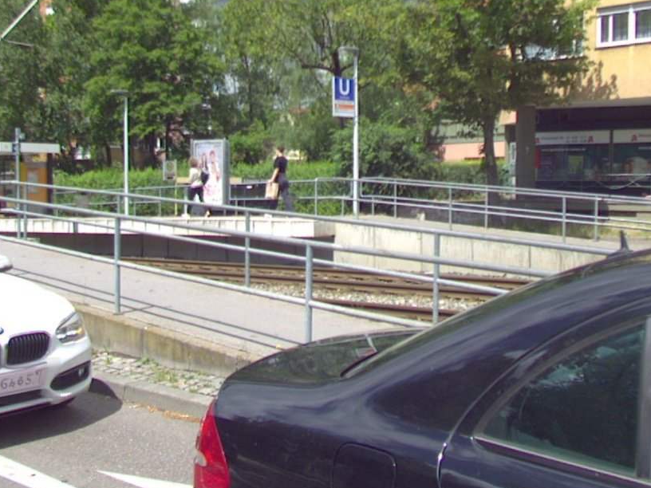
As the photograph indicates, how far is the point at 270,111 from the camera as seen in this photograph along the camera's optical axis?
62646 mm

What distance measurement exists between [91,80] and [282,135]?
62.6 ft

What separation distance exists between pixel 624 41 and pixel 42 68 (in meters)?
37.6

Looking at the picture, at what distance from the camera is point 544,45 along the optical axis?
77.7ft

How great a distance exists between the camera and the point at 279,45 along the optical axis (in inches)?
1486

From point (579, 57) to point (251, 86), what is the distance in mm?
42522

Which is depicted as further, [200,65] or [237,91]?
[237,91]

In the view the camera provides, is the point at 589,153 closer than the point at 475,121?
No

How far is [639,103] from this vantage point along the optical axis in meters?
27.9

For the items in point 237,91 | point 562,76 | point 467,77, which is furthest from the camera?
point 237,91

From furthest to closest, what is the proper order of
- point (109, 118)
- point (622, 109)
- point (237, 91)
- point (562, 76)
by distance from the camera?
point (237, 91) → point (109, 118) → point (622, 109) → point (562, 76)

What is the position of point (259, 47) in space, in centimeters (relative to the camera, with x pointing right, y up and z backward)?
(-324, 933, -3827)

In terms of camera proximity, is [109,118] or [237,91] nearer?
[109,118]

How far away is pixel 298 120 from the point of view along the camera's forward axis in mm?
57840

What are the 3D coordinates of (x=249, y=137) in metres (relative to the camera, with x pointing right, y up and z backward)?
(-5.18, 6.96, -53.13)

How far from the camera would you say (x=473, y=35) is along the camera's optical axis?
83.7 ft

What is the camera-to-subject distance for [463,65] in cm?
2525

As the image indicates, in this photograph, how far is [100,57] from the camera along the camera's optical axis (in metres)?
51.9

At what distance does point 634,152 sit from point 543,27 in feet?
31.0

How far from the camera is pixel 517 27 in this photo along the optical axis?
23.4m

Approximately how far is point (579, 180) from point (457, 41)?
9017 millimetres

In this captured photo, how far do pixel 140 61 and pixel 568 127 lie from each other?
1119 inches

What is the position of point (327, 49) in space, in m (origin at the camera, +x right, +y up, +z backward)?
(0.08, 9.12, -37.88)
